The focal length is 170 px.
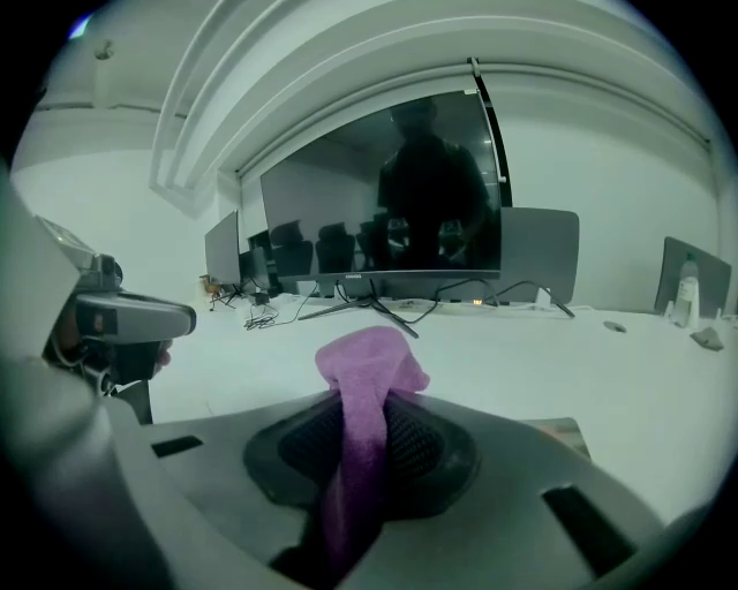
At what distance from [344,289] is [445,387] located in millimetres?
465

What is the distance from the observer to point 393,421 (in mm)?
84

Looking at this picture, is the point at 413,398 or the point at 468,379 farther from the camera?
the point at 468,379

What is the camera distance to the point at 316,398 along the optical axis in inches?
3.50

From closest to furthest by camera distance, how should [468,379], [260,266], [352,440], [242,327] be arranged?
[352,440] → [468,379] → [242,327] → [260,266]

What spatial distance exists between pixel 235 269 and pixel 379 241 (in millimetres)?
772

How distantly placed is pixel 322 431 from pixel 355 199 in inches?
15.19

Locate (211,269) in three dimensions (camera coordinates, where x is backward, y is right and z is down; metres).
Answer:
(-0.924, -1.056, -0.211)

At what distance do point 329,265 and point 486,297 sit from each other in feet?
1.382

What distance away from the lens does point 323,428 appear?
0.074 meters

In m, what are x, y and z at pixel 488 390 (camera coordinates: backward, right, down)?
(-0.175, 0.146, 0.110)

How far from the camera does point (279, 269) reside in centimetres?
52.7

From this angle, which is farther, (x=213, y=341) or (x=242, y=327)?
(x=242, y=327)

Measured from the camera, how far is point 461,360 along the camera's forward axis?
240 mm

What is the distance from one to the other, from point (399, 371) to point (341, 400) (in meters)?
0.038

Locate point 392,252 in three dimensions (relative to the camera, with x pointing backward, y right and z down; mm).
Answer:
(-347, 48, -97)

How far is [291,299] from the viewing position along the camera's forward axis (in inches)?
26.76

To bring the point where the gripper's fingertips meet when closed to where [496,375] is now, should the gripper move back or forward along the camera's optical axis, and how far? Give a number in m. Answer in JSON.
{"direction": "forward", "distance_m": 0.088}

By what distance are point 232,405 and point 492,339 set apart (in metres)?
0.432

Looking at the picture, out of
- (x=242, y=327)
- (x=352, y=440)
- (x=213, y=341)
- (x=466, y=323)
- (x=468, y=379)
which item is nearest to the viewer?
(x=352, y=440)

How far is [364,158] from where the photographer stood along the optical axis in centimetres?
29.6

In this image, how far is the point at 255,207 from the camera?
1086mm

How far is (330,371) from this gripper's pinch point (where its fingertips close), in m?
0.020

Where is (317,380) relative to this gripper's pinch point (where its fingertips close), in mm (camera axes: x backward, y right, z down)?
(-129, -68, 64)

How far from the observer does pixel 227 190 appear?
102.7 cm

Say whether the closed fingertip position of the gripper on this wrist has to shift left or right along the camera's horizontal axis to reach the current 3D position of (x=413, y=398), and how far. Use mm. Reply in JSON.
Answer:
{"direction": "right", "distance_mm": 32}
